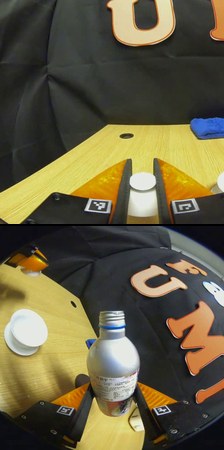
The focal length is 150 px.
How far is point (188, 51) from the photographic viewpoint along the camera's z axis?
475 millimetres

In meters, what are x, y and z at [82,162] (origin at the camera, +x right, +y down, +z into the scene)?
(-0.083, 0.153, 0.370)

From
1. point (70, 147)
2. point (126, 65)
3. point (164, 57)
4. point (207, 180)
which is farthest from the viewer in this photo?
point (70, 147)

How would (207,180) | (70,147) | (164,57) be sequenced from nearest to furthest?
(207,180), (164,57), (70,147)

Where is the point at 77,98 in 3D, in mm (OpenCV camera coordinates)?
(-170, -68, 701)

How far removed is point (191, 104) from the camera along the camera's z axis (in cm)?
55.6

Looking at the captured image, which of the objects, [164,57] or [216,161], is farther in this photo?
[164,57]

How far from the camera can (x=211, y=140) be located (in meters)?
0.410

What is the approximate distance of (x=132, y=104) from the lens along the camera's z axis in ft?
2.142

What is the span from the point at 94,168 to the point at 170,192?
29.0cm

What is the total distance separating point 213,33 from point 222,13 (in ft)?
0.407

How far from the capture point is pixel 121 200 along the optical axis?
0.249 ft

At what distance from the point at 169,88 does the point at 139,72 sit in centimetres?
14.9

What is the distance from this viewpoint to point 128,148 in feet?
1.498

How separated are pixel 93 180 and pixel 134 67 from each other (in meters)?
0.564

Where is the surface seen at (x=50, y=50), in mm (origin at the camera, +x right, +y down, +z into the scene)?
(-311, -324, 620)

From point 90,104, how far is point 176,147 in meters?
0.450

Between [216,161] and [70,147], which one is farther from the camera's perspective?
[70,147]

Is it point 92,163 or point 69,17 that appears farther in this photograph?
point 69,17

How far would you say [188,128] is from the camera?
1.877 feet

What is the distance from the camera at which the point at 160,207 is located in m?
0.066

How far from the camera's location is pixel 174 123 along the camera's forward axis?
0.620 metres

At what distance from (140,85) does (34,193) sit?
57.0 cm
